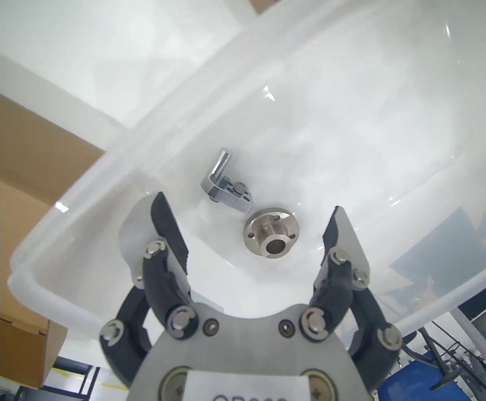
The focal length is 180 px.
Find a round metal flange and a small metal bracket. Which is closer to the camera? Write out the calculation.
Round metal flange: pixel (272, 230), depth: about 16.5 cm
Small metal bracket: pixel (220, 188), depth: about 13.7 cm
Compare the depths: 13.7 < 16.5
Answer: small metal bracket
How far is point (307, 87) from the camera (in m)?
0.126
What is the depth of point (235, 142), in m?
0.138
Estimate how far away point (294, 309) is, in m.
0.064
